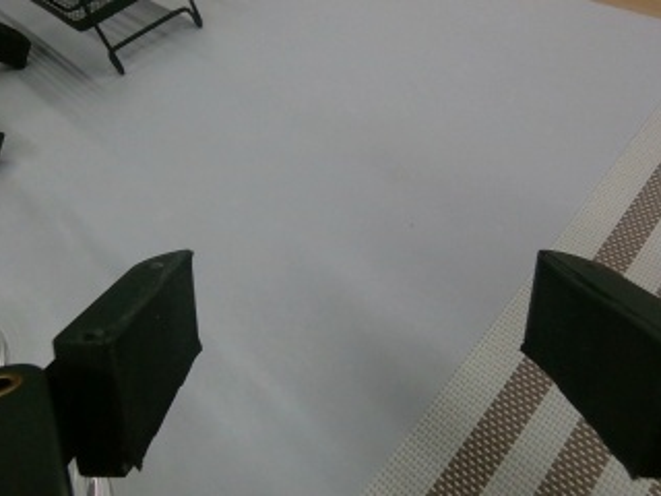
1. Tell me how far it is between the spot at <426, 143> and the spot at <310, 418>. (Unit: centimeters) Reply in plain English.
Somewhere around 13.6 centimetres.
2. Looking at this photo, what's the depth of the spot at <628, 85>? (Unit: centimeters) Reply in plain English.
22.1 centimetres from the camera.
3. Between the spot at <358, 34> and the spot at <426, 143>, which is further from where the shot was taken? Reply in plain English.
The spot at <358, 34>, I'd say.
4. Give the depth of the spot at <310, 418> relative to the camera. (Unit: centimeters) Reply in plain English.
Maybe 15.1 centimetres.
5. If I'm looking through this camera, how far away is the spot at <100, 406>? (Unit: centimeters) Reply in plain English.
The spot at <100, 406> sits about 6.3 centimetres away.
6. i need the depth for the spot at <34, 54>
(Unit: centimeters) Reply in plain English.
Roughly 31.1 centimetres from the viewpoint.
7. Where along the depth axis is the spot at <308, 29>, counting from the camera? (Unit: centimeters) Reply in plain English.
That's 28.3 centimetres.
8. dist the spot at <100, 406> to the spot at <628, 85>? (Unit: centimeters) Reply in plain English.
Approximately 26.0 centimetres.
